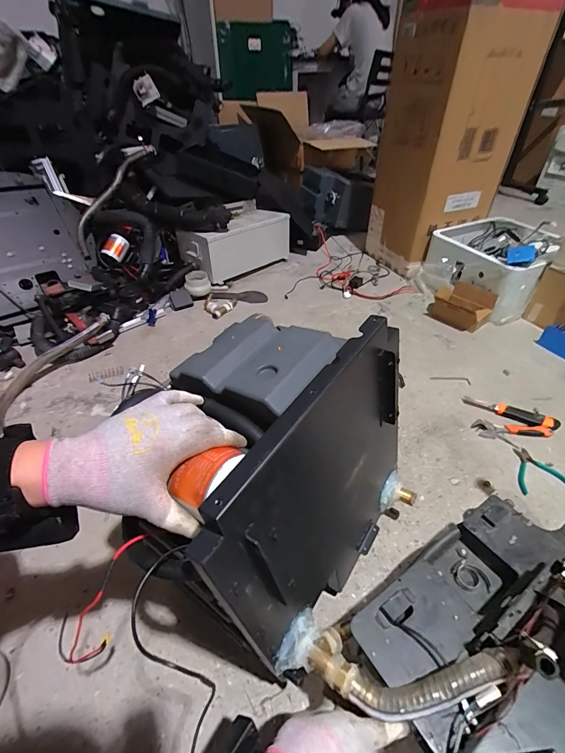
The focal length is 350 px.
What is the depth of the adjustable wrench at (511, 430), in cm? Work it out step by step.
Opposite edges: (471, 427), (552, 435)
Real span parallel to the image plane ≈ 20.2 cm
Apparent span = sqrt((552 - 471)^2 + (435 - 427)^2) = 81 px
Distance = focal length * real span / apparent span = 350 * 20.2 / 81 = 87.3 cm
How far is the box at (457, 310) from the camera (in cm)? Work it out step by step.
Opposite edges: (435, 293), (489, 317)
Real span parallel to the image plane ≈ 21.0 cm
Apparent span = sqrt((489 - 435)^2 + (317 - 293)^2) = 59 px
Distance = focal length * real span / apparent span = 350 * 21.0 / 59 = 124.6 cm
